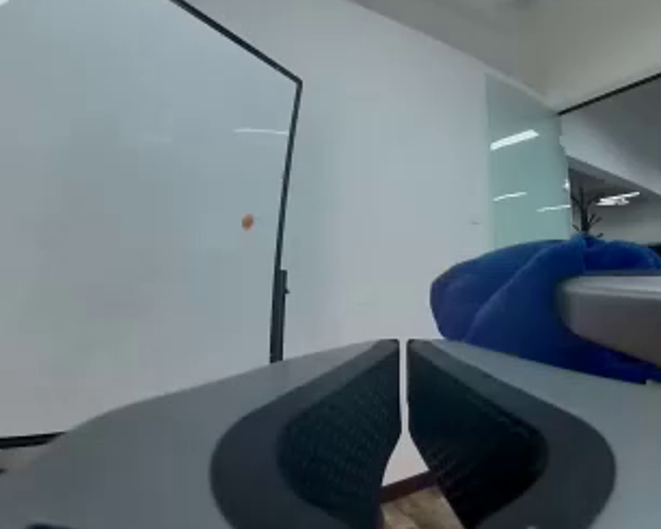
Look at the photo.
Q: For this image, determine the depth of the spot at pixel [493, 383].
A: about 76 millimetres
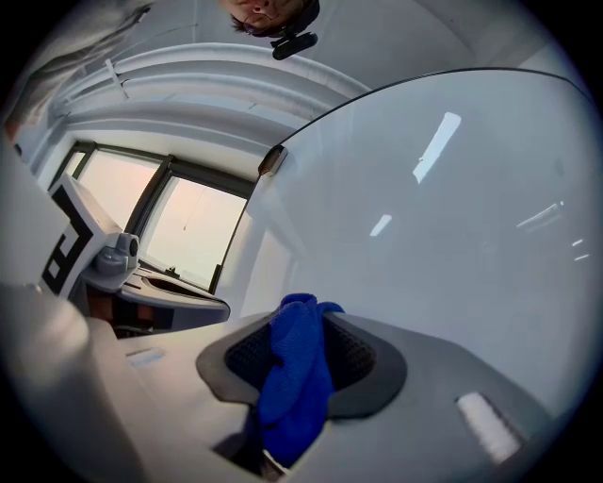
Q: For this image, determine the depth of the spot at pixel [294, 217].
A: about 271 millimetres
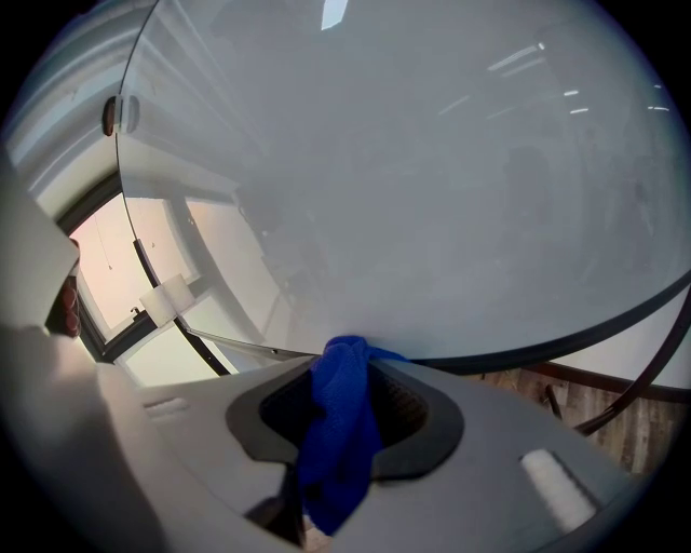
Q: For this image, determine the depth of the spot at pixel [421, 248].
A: about 70 millimetres
